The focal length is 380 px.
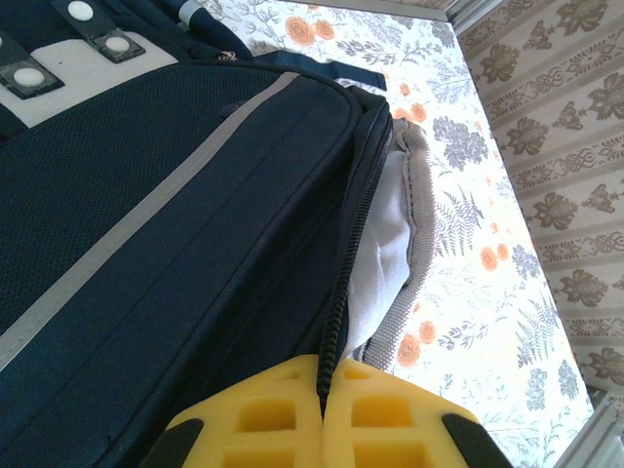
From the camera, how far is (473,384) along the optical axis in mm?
486

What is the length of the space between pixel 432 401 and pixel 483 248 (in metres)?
0.543

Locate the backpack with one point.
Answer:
(145, 214)

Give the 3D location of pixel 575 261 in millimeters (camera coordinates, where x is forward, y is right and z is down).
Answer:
(650, 450, 47)

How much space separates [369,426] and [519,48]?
0.753m

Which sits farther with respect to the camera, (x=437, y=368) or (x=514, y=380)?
(x=514, y=380)

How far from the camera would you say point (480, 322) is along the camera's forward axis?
0.520 meters

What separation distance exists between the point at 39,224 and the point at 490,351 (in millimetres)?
535

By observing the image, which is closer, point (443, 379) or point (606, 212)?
point (443, 379)

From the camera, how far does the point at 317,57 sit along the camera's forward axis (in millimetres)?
471

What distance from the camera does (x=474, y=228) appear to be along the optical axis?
1.838ft

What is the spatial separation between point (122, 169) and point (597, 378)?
2.690ft

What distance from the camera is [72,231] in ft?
0.495

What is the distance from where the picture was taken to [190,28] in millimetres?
308

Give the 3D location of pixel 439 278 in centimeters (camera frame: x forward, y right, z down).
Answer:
(49.7, 16.2, 5.7)

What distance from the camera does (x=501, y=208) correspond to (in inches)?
24.00

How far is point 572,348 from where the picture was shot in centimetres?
68.8
